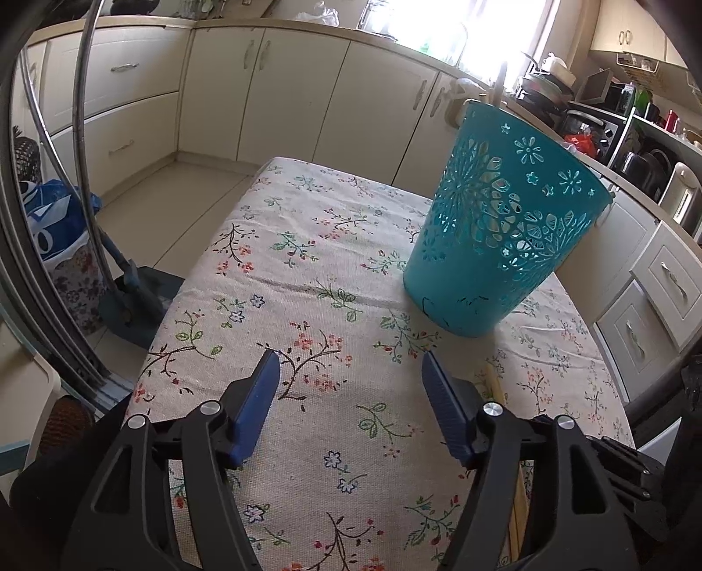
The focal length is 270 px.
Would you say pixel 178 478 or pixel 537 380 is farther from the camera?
pixel 537 380

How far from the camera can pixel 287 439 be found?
11.2cm

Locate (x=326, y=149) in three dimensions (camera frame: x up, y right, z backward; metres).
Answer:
(0.596, -0.098, -1.077)

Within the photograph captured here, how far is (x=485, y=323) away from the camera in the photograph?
19.6cm

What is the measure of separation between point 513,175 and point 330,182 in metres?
0.251

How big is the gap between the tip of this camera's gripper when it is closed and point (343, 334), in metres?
0.042

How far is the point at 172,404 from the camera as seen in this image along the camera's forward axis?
10.1 cm

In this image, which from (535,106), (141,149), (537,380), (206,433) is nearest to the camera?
(206,433)

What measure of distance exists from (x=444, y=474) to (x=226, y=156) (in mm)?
1405

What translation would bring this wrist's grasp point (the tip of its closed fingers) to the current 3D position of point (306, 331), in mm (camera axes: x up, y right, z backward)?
(7, -26, -33)

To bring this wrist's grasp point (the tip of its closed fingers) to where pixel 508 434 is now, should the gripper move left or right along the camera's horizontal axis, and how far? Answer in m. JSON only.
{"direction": "right", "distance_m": 0.047}

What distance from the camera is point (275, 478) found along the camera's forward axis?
0.095 metres

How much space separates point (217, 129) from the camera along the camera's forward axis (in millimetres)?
1020

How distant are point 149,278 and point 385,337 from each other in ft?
2.293

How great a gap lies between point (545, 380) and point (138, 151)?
1.432 meters

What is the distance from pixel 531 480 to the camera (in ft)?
0.393

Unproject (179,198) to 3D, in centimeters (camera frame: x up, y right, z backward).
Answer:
(36.5, -71.0, -92.6)

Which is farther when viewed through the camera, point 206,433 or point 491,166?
point 491,166

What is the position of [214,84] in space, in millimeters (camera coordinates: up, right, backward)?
(911, -612, -859)

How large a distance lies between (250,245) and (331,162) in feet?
3.457

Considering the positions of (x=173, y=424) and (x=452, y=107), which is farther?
(x=452, y=107)

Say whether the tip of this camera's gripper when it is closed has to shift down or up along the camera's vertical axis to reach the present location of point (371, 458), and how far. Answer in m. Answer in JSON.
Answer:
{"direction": "down", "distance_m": 0.053}

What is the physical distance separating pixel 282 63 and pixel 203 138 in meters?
0.534

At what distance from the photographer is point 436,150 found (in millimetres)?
1016

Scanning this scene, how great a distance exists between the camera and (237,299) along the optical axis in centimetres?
16.2

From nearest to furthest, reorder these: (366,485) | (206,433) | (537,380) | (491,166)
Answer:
(206,433) < (366,485) < (491,166) < (537,380)

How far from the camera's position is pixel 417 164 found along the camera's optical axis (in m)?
1.074
